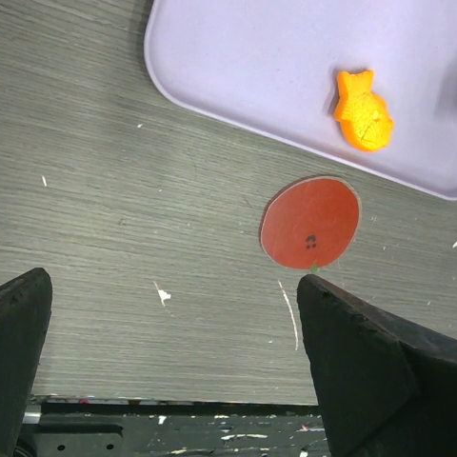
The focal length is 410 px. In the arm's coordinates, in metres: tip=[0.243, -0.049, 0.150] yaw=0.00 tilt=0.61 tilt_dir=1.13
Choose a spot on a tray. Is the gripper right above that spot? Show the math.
Tray: at (248, 56)
Going straight down, the gripper lands at: (115, 193)
Error right in the image ~ 0.087 m
Error up in the image ~ 0.086 m
Image right, in the arm's axes = (cos(yaw), sin(yaw)) = (cos(0.00), sin(0.00)) = (1.000, 0.000)
Image up, in the arm's axes = (-sin(yaw), cos(yaw)) = (0.000, 1.000)
Move = error right * image right + error up * image up = 0.087 * (1.000, 0.000) + 0.086 * (0.000, 1.000) = (0.087, 0.086) m
Goal = tip + move = (0.243, -0.049) + (0.087, 0.086) = (0.330, 0.037) m
Distance to move = sqrt(0.087**2 + 0.086**2) = 0.122 m
Lined up (within 0.02 m)? 0.122 >= 0.02, so no
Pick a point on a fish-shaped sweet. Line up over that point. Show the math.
Fish-shaped sweet: at (362, 114)
Going straight down, the gripper lands at: (115, 193)
Error right in the image ~ 0.167 m
Error up in the image ~ 0.051 m
Image right, in the arm's axes = (cos(yaw), sin(yaw)) = (cos(0.00), sin(0.00)) = (1.000, 0.000)
Image up, in the arm's axes = (-sin(yaw), cos(yaw)) = (0.000, 1.000)
Move = error right * image right + error up * image up = 0.167 * (1.000, 0.000) + 0.051 * (0.000, 1.000) = (0.167, 0.051) m
Goal = tip + move = (0.243, -0.049) + (0.167, 0.051) = (0.410, 0.002) m
Distance to move = sqrt(0.167**2 + 0.051**2) = 0.175 m
Lined up already (within 0.02 m)? 0.175 >= 0.02, so no
